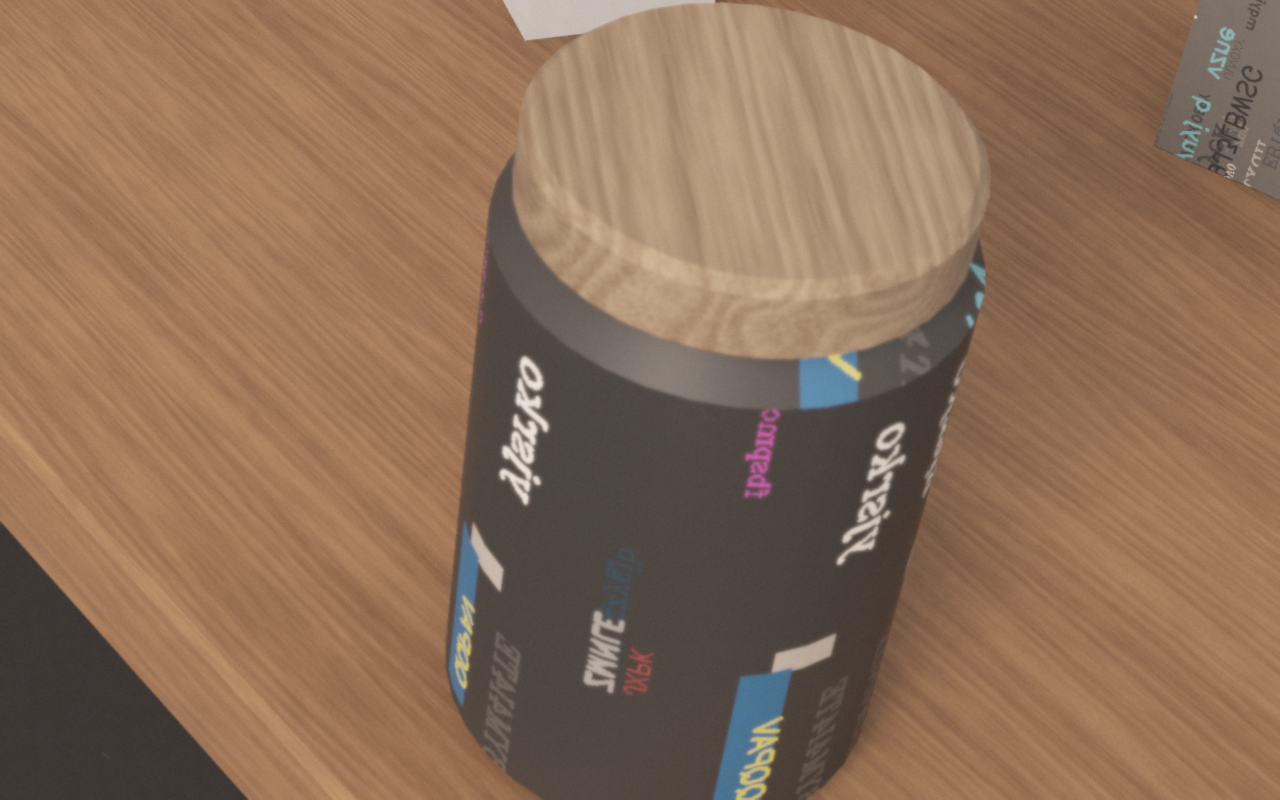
Estimate the distance from the camera to the jar @ x=707, y=401. Round it. Answer: 36 centimeters
How far away from the viewer does the point at x=654, y=419 sit? Round it. Answer: 36 centimeters
Looking at this photo, what's the depth of the point at x=641, y=416? Round it. Answer: 36 centimeters
In this photo, does the point at x=888, y=653 lie less than 20 centimeters from the point the shot was taken from? Answer: no
Tell me whether the point at x=1206, y=143 is closer to the camera than the point at x=659, y=445. Answer: no
